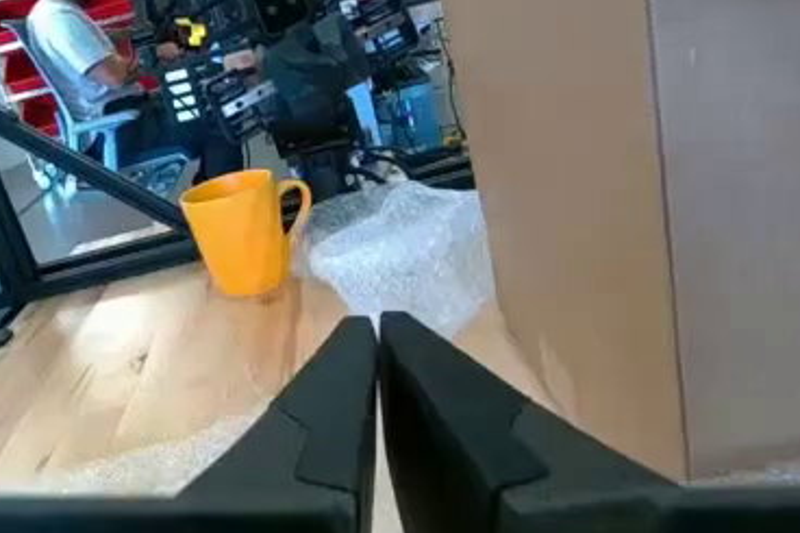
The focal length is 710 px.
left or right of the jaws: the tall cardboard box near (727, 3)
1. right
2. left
1. right
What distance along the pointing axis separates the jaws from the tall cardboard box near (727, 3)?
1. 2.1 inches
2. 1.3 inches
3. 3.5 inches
3. 3.5 inches
